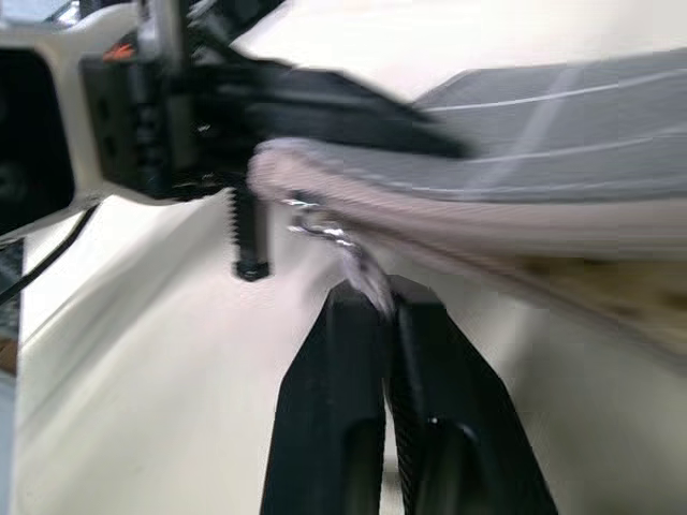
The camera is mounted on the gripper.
From where this photo was taken, how far away is the spot at 38,149 (meters)? No need to be exact.
Answer:
0.11 m
How far back from the lens is the spot at 333,82 (meters)? No need to be exact.
Answer:
0.10 m
Estimate the camera's range to the spot at 465,248. Give it in meters. No need to be exact.
Answer:
0.07 m
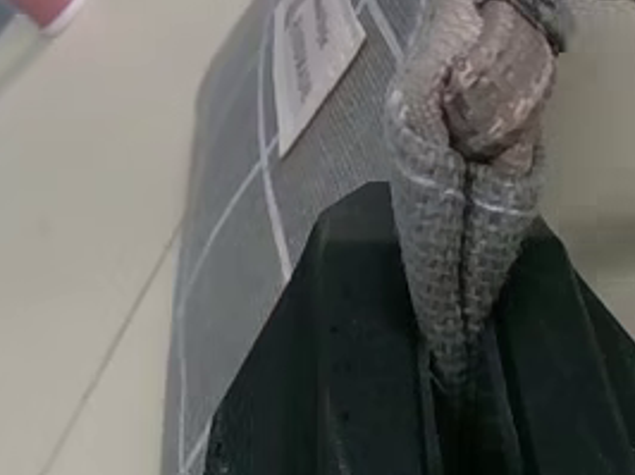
From where this photo was taken, how far away is the spot at 77,29 (meters)? No need to be exact.
Answer:
0.50 m
How far back from the lens is the spot at 416,323 (meters)? No need to be exact.
Answer:
0.07 m
Estimate the camera's range to the spot at 459,94. Give it in meters. No need to be exact.
Answer:
0.07 m
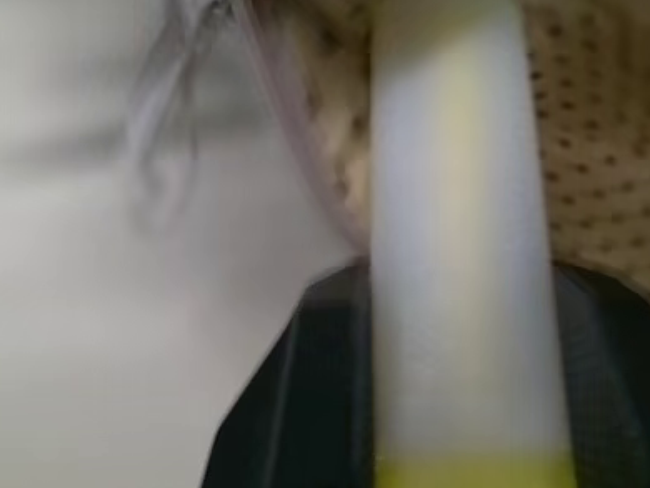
From where this photo was taken, how far away is the spot at 464,132 (meters)? No need to be exact.
Answer:
0.09 m
How far back from the lens is the spot at 482,432 (meters)? No need to be exact.
Answer:
0.07 m
Estimate the camera's range to the spot at 419,373. Give it in meters. No need to be exact.
Answer:
0.08 m
